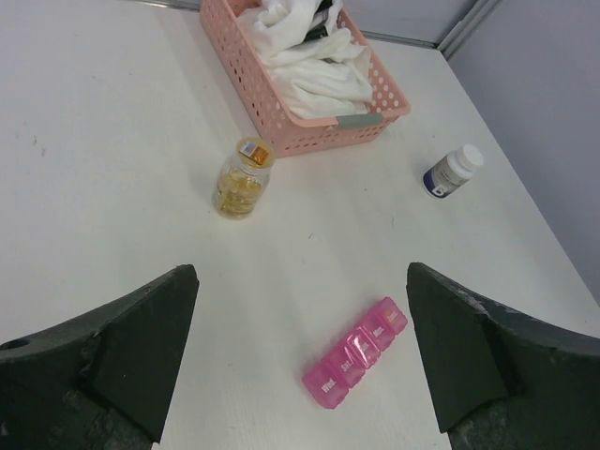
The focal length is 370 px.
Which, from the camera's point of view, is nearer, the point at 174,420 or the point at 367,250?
the point at 174,420

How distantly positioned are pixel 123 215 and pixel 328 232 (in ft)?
0.770

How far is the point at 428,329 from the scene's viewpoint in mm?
122

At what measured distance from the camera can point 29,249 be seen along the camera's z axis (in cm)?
32.1

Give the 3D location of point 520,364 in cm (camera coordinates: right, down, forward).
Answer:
(4.2, 2.7, 7.1)

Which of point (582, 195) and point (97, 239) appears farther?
point (582, 195)

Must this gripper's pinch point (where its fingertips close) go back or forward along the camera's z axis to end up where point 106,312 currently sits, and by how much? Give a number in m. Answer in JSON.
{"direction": "back", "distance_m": 0.054}

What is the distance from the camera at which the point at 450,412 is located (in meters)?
0.105

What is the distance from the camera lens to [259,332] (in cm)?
37.1

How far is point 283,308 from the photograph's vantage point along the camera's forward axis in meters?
0.392

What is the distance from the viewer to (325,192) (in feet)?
1.616

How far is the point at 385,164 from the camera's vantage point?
0.569m

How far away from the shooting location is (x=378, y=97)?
0.551 metres

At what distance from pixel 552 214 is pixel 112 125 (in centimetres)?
78.7

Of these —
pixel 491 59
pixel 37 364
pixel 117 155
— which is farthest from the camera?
pixel 491 59

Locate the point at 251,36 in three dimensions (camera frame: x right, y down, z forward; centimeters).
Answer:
(-6.8, -23.7, 45.8)

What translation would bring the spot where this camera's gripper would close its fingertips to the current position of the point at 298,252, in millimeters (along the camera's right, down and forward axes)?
(-6, 14, 283)

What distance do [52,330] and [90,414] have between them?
22mm

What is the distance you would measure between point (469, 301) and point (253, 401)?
0.965 feet

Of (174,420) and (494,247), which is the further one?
(494,247)

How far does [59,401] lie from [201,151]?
0.404 metres

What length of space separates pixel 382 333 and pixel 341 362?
6.3 cm

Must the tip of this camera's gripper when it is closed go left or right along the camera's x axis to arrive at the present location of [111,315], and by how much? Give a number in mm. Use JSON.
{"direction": "left", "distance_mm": 47}

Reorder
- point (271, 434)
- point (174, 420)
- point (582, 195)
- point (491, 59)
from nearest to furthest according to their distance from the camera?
point (174, 420), point (271, 434), point (582, 195), point (491, 59)

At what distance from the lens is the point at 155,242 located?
370 mm

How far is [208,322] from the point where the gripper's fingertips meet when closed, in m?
0.238

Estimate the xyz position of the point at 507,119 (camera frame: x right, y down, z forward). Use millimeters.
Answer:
(433, -225, 778)
